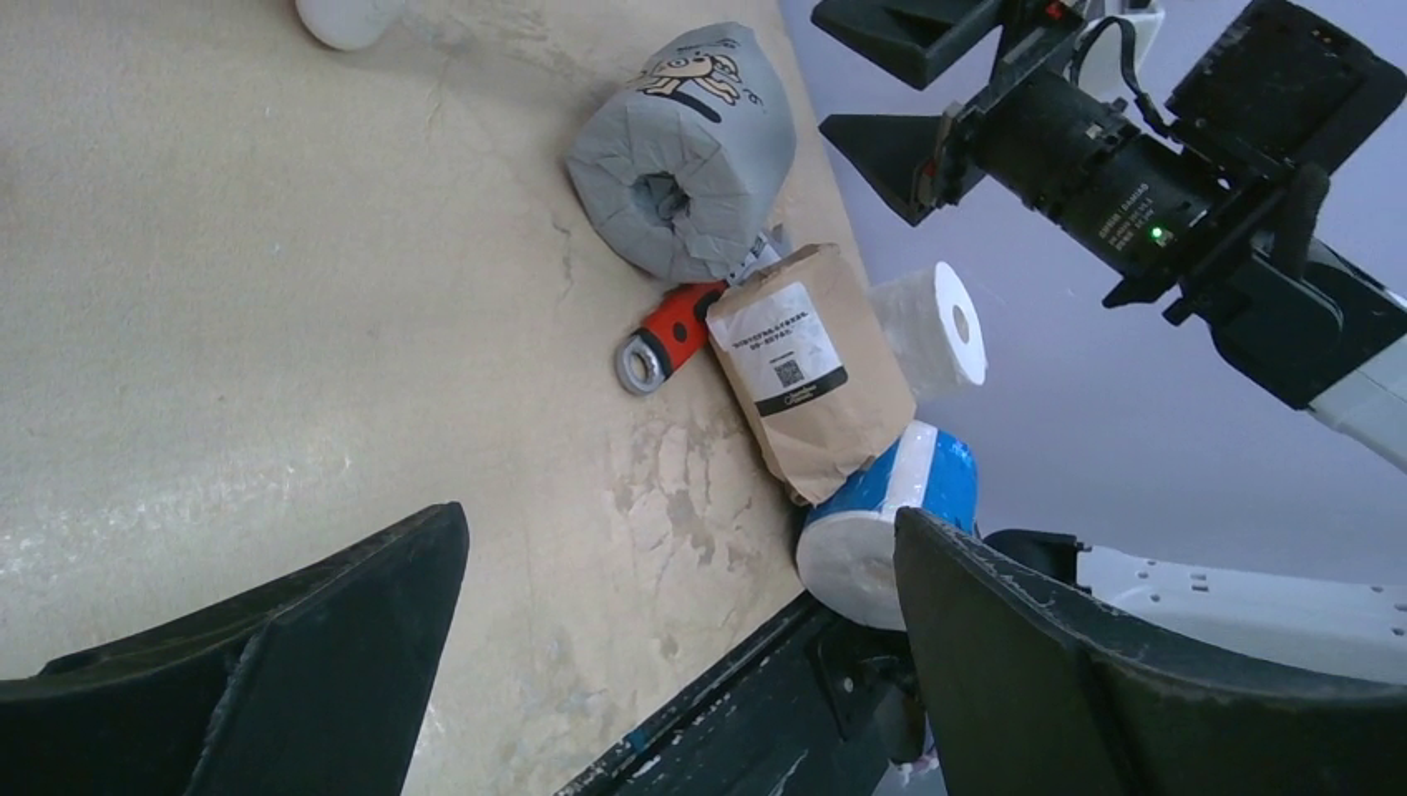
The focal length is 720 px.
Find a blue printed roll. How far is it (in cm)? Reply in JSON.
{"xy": [921, 473], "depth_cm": 45.7}
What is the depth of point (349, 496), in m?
0.263
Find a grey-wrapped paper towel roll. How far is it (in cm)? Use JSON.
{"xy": [681, 153], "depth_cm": 36.5}
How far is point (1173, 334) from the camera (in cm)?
65.4
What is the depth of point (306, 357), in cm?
26.3
